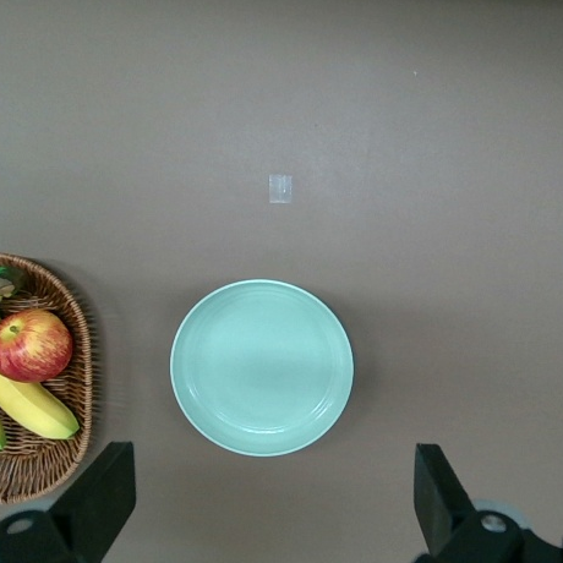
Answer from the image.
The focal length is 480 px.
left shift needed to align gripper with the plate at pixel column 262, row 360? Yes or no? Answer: yes
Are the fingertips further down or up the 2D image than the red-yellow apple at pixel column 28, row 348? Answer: down
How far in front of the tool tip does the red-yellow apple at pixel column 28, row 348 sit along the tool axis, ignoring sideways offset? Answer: 0.296 m
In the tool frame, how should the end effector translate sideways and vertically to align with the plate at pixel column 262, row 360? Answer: 0.039 m left, 0.065 m down
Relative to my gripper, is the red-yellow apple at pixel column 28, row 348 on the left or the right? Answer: left
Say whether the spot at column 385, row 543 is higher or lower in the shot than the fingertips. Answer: lower
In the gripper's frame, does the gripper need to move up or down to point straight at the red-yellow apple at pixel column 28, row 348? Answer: down
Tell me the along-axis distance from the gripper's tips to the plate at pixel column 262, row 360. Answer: 0.361 m
